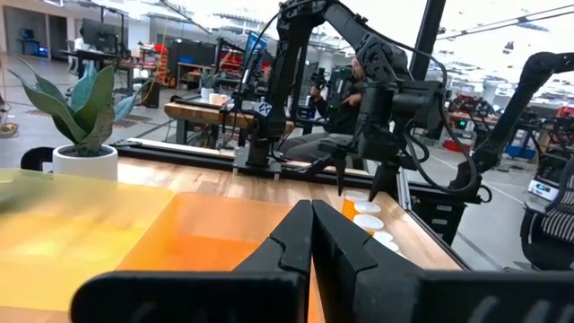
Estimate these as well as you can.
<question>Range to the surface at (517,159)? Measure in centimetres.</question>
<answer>503.3 centimetres</answer>
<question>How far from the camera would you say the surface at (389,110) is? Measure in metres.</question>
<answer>0.537 metres</answer>
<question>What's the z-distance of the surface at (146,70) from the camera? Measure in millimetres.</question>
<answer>4768 millimetres</answer>
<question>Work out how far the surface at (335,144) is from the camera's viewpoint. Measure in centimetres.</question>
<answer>64.6 centimetres</answer>
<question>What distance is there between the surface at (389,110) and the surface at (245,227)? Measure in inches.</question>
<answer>13.1 inches</answer>
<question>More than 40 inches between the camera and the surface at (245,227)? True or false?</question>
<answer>false</answer>
